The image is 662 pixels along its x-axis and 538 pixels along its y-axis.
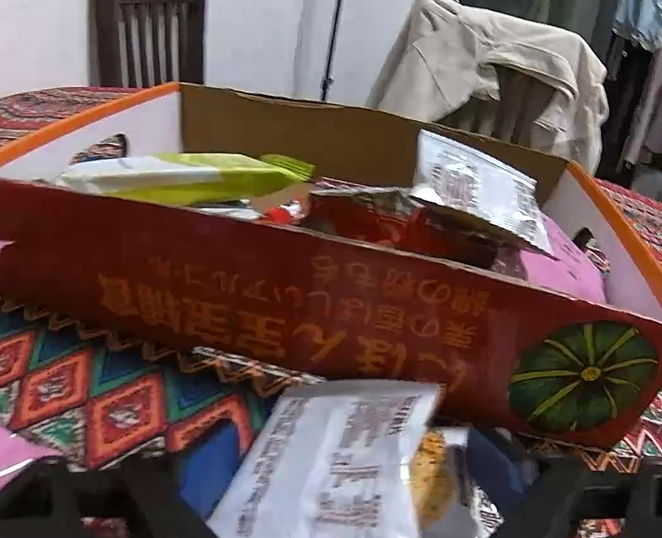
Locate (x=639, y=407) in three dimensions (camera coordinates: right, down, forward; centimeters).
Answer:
(12.5, 5.3, 15.7)

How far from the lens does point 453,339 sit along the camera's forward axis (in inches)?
6.30

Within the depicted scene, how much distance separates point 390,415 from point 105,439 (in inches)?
4.05

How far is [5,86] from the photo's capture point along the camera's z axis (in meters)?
0.595

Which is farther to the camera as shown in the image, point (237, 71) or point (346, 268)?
point (237, 71)

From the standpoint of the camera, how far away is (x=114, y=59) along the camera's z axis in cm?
77.6

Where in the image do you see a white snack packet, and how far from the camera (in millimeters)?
[329,483], 124 millimeters

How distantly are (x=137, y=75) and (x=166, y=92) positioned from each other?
0.661m

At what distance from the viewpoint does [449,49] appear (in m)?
1.025

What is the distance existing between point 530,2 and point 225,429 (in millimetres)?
2110

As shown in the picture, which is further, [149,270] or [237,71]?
[237,71]

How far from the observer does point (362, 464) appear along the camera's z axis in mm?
128

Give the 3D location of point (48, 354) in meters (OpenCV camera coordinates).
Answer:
(-0.126, 0.034, 0.182)

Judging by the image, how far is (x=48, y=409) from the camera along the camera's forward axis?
0.515ft

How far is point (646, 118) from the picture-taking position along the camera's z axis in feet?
8.108

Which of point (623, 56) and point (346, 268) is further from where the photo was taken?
point (623, 56)

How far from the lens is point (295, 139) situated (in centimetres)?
36.9

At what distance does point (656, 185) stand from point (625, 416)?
3.799 meters
